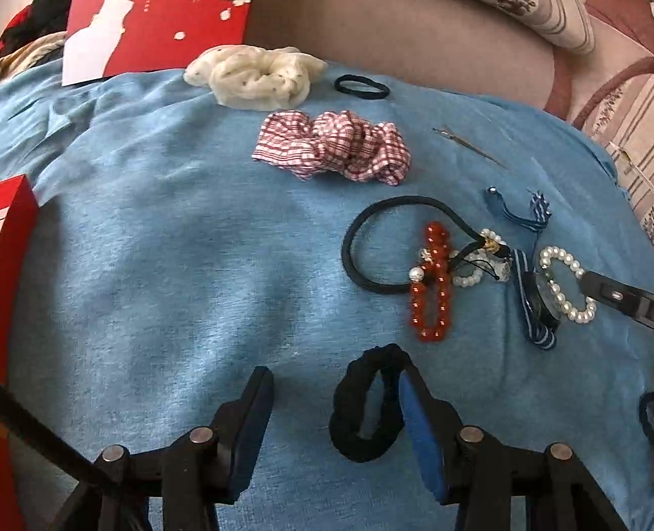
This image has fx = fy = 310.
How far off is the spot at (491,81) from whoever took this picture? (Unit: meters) Roughly 0.412 m from the viewpoint.
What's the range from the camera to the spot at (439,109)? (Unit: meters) 0.323 m, roughly.
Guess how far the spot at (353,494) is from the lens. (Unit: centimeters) The depth is 9.6 cm.
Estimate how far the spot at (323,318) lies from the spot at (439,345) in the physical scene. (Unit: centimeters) Best guess: 6.0 cm.
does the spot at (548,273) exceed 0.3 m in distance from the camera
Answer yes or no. No
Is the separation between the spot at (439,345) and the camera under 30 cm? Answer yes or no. Yes
